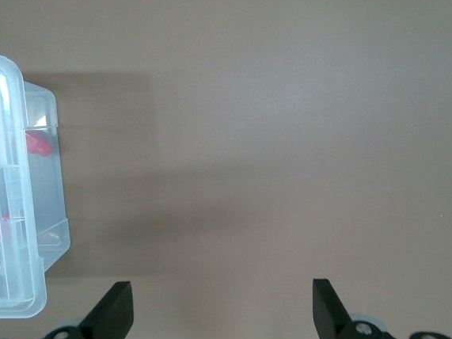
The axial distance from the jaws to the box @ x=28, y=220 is 30.6 centimeters.
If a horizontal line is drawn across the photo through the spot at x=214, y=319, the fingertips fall above it.
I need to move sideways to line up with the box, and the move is 32.0 centimeters to the left.
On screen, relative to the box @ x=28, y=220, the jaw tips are lower.
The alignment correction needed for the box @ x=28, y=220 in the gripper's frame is 32.0 centimeters to the left and 4.8 centimeters down.
